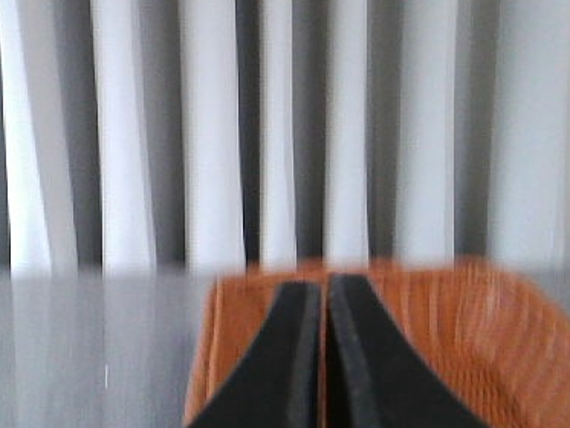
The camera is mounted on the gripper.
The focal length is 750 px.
Given the surface at (390, 205) and the surface at (336, 282), return the one closer to the camera.
The surface at (336, 282).
How far do you reckon the surface at (268, 103) is from the surface at (336, 282)?
Roughly 646 millimetres.
I'd like the distance from the camera to the surface at (25, 175).
Roughly 766 millimetres.
